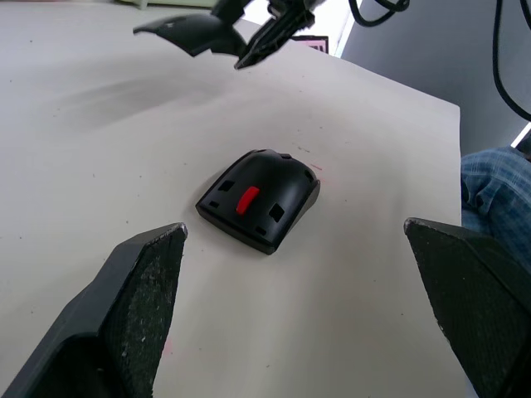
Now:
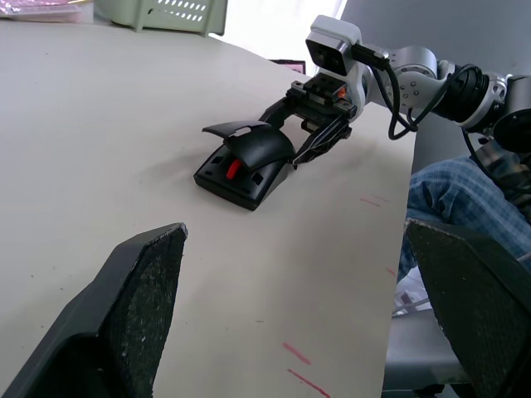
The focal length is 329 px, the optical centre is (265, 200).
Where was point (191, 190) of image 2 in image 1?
[193, 225]
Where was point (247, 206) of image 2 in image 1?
[263, 250]
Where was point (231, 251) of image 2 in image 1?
[242, 325]
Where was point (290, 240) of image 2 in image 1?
[319, 297]
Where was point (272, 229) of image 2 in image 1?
[295, 281]
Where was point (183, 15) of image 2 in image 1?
out of view
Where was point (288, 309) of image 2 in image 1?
out of view
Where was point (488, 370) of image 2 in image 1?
on the gripper
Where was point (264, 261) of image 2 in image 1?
[285, 338]
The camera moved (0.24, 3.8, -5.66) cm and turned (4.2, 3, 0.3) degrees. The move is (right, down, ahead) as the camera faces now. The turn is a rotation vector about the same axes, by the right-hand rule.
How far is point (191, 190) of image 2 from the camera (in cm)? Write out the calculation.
Same point in image 1: (193, 225)
Lens distortion: small
With the camera's turn undone = (193, 225) rotated by (-4.2, -3, -0.3) degrees = (174, 250)
Disparity in y = 250 − 190 = 60 px
Pixels from centre = 250 − 200 = 50 px
Depth = (focal length × move down − pixels from centre × move ahead) / disparity = (329 × 3.8 − 50 × (-5.66)) / 60 = (1250.2 − (-283)) / 60 = 1533.2 / 60 = 25.6 cm
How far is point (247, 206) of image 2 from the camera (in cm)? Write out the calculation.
Same point in image 1: (263, 250)
Lens distortion: small
With the camera's turn undone = (263, 250) rotated by (-4.2, -3, -0.3) degrees = (246, 275)
Disparity in y = 275 − 206 = 69 px
Pixels from centre = 275 − 200 = 75 px
Depth = (focal length × move down − pixels from centre × move ahead) / disparity = (329 × 3.8 − 75 × (-5.66)) / 69 = (1250.2 − (-424.5)) / 69 = 1674.7 / 69 = 24.3 cm
